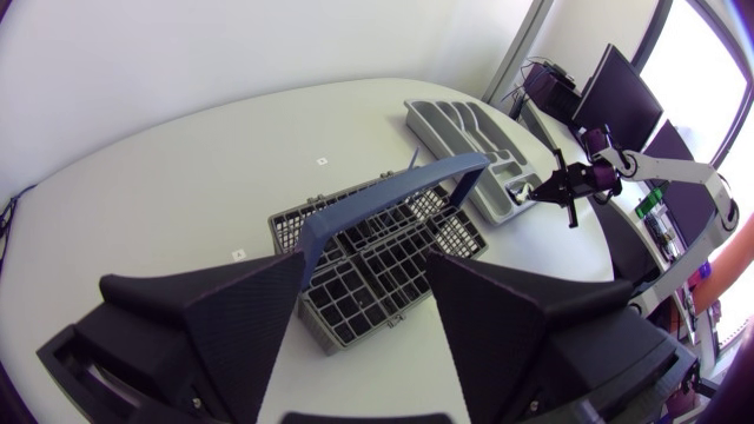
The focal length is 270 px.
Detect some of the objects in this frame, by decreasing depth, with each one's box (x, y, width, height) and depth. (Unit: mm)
gray cutlery tray: [405, 100, 137, 125]; 616 mm
gray dishwasher cutlery basket: [269, 153, 220, 202]; 260 mm

